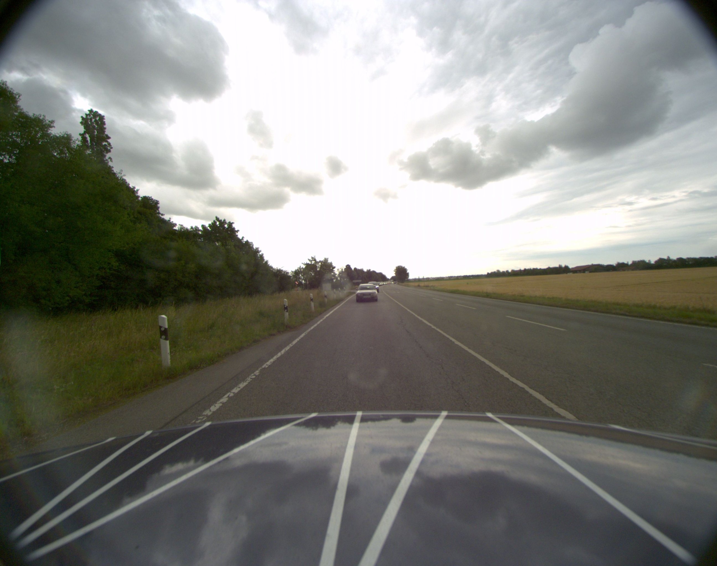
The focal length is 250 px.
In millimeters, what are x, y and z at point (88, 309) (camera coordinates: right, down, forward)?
(-14953, 1299, 13859)

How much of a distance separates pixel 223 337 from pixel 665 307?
62.0 feet

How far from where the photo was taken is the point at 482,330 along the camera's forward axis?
8.13 meters

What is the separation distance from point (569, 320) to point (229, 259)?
1047 inches

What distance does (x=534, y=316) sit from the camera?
10733mm

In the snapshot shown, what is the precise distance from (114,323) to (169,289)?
8312 mm

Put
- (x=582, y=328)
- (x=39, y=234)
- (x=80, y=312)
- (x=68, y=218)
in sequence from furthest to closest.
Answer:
(x=80, y=312) → (x=68, y=218) → (x=39, y=234) → (x=582, y=328)

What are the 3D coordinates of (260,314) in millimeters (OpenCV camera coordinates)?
(-5043, 1446, 12748)

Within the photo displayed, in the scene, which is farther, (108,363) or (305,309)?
(305,309)

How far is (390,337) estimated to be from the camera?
7.57 metres

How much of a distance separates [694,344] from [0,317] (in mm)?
23179

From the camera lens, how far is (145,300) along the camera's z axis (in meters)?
15.5

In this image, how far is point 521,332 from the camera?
303 inches

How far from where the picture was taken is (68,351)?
20.8 feet

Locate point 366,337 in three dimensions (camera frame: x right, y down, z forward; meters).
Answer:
(0.22, 1.57, 7.70)

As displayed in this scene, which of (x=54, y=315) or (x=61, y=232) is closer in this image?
(x=61, y=232)

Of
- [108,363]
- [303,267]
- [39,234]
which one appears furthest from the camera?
[303,267]

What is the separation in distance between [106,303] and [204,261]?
7.05 m

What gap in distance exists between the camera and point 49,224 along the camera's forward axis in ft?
34.9

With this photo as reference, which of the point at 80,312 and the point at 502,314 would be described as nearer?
the point at 502,314

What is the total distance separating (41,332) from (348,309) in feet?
40.2

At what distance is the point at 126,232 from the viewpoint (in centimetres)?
1186

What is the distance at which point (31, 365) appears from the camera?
15.8ft
